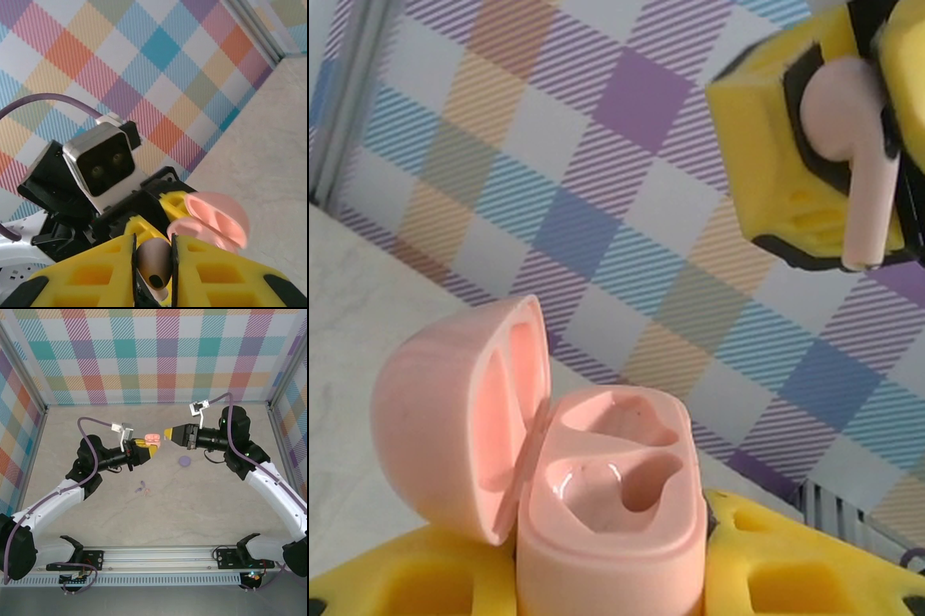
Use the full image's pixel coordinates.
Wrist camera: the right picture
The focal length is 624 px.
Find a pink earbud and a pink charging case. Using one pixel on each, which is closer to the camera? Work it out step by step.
Pink earbud: pixel (851, 138), depth ≈ 9.4 cm
Pink charging case: pixel (613, 550), depth ≈ 5.8 cm
Comparison: 5.8 < 9.4
Closer: pink charging case
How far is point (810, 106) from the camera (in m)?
0.097
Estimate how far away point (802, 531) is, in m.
0.075
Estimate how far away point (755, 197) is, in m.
0.119
